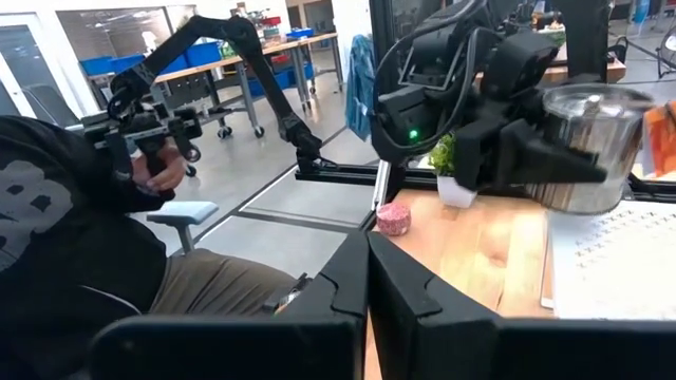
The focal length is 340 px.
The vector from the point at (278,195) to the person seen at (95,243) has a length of 6.8 feet.
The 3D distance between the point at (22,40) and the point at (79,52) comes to 1.7 feet.
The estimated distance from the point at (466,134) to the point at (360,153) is 9.5 feet.
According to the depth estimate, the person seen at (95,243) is 2.2 feet from the camera.
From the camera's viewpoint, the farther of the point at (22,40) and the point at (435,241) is the point at (22,40).
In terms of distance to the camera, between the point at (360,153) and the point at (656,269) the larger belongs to the point at (360,153).
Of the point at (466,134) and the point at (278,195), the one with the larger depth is the point at (278,195).
